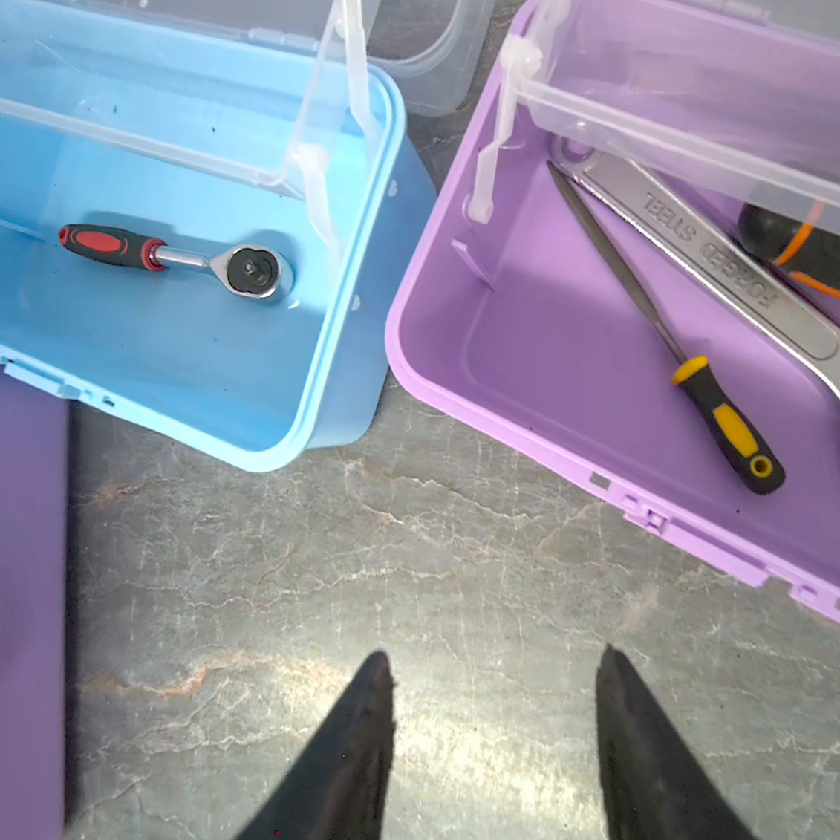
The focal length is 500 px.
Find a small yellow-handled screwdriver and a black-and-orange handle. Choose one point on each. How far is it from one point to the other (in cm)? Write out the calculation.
Small yellow-handled screwdriver: at (751, 457), depth ≈ 21.2 cm
Black-and-orange handle: at (835, 266), depth ≈ 20.2 cm
Difference across the image ≈ 7.9 cm
Depth difference = 21.2 - 20.2 = 1.0 cm
Total distance = √(difference across the image² + depth difference²) = √(7.9² + 1.0²) = 8.0 cm
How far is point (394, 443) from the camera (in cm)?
26.0
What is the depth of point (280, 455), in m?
0.194
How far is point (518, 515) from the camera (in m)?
0.244
